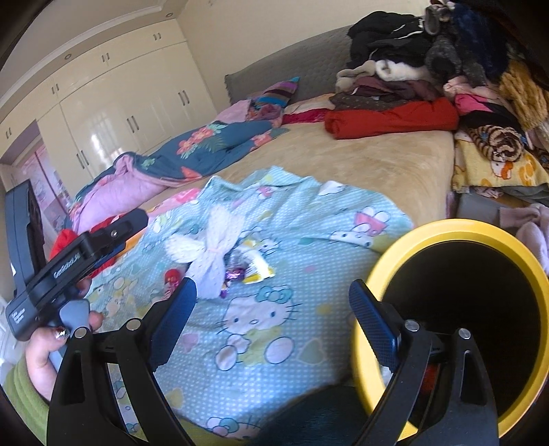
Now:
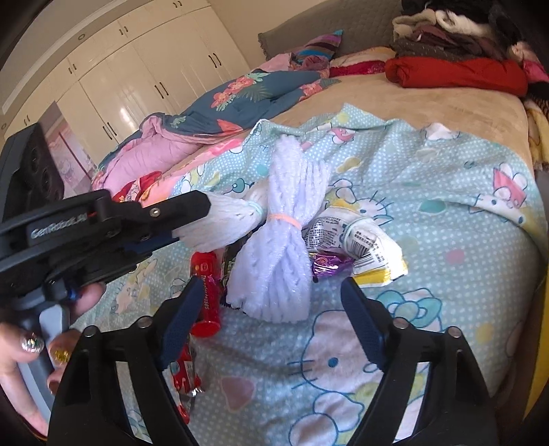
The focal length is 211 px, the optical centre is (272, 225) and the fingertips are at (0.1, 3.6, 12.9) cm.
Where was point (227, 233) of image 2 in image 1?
[183, 259]
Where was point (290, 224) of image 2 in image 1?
[215, 253]
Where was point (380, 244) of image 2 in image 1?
[255, 262]
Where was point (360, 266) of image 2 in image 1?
[246, 273]
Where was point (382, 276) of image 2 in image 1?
[257, 277]
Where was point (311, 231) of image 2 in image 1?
[229, 257]
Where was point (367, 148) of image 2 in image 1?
[278, 203]
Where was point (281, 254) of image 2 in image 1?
[208, 269]
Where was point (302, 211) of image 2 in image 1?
[222, 246]
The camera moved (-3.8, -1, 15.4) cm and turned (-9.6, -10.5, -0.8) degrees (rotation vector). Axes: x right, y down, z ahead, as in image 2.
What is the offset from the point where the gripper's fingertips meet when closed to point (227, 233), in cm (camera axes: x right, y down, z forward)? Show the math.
Same point in image 1: (183, 259)
Lens distortion: too large to triangulate
Depth by eye ≈ 12.9 cm
Right of the camera = (x - centre x) × depth / focal length = (227 - 272) × 12.9 / 211 = -2.8 cm
Down from the camera = (y - centre y) × depth / focal length = (233 - 225) × 12.9 / 211 = 0.5 cm
From the fingertips = (right, down, depth) - fingertips = (-2.8, 0.5, 12.9) - (0.1, 3.6, 12.9) = (-2.9, -3.1, 0.0) cm
Between the fingers? no
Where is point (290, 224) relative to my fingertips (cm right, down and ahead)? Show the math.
Same point in image 1: (215, 253)
Lens distortion: too large to triangulate
Depth by eye ≈ 14.2 cm
Right of the camera = (x - centre x) × depth / focal length = (290 - 272) × 14.2 / 211 = 1.2 cm
Down from the camera = (y - centre y) × depth / focal length = (224 - 225) × 14.2 / 211 = -0.1 cm
From the fingertips = (right, down, depth) - fingertips = (1.2, -0.1, 14.2) - (0.1, 3.6, 12.9) = (1.1, -3.7, 1.3) cm
Between the fingers? no
